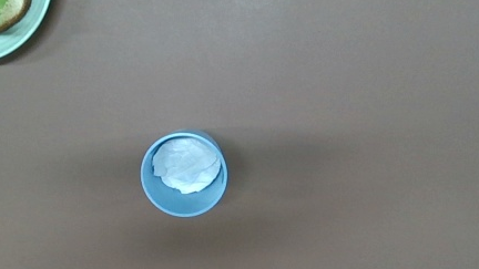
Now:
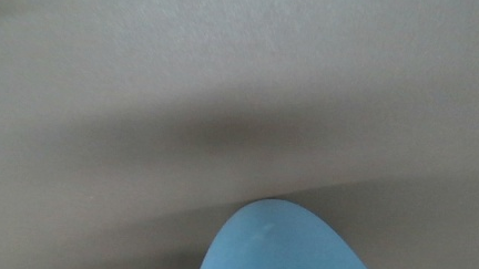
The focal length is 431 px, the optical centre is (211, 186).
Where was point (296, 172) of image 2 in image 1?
[205, 119]
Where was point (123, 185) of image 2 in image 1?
[124, 117]
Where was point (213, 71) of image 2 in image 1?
[171, 68]
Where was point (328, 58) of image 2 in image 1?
[222, 68]
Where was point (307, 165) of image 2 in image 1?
[211, 116]
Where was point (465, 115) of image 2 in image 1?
[281, 101]
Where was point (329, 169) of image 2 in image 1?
[221, 119]
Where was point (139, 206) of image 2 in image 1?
[131, 128]
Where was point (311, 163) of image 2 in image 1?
[212, 115]
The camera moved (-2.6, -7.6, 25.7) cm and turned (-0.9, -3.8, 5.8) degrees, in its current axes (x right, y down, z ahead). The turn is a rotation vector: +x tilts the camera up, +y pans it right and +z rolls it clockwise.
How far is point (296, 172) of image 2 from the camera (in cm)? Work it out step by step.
Match in image 1: (205, 119)
Lens distortion: small
With the camera's turn undone = (205, 119) rotated by (0.9, 3.8, -5.8) degrees = (226, 112)
Parallax in x = 226 − 296 = -70 px
Pixels from centre = 226 − 211 = 15 px
Depth = (focal length × move right − pixels from centre × move ahead) ÷ parallax = (431 × (-2.6) − 15 × 25.7) ÷ (-70) = (-1120.6 − 385.5) ÷ (-70) = -1506.1 ÷ (-70) = 21.5 cm
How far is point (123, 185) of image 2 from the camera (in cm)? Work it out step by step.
Match in image 1: (124, 117)
Lens distortion: small
With the camera's turn undone = (124, 117) rotated by (0.9, 3.8, -5.8) degrees = (146, 119)
Parallax in y = 119 − 185 = -66 px
Pixels from centre = 119 − 186 = -67 px
Depth = (focal length × move down − pixels from centre × move ahead) ÷ parallax = (431 × (-7.6) − (-67) × 25.7) ÷ (-66) = (-3275.6 − (-1721.9)) ÷ (-66) = -1553.7 ÷ (-66) = 23.5 cm
